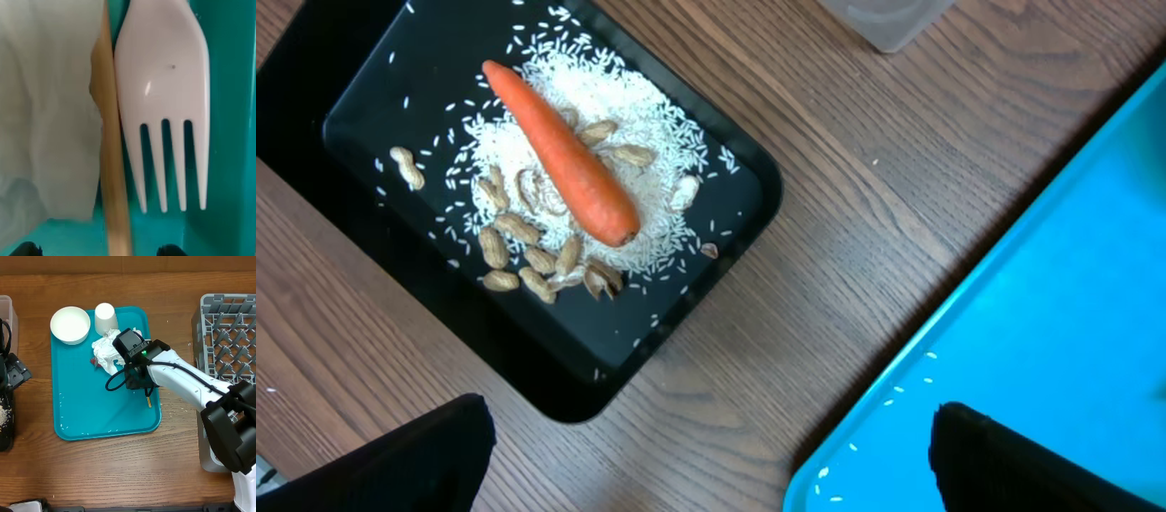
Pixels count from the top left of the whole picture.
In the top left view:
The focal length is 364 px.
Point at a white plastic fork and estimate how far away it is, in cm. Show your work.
Pixel: (162, 99)
Edges: (115, 71), (209, 71)
Size in pixels = 209 - 115 = 94 px
Actual size ≈ 2.4 cm
Distance from the camera = focal length · actual size / size in pixels = 364 · 2.4 / 94 = 9.3 cm
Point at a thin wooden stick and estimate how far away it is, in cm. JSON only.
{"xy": [114, 199], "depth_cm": 10.3}
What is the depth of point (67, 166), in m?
0.092
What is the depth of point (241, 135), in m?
0.094
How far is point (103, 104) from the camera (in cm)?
9.4
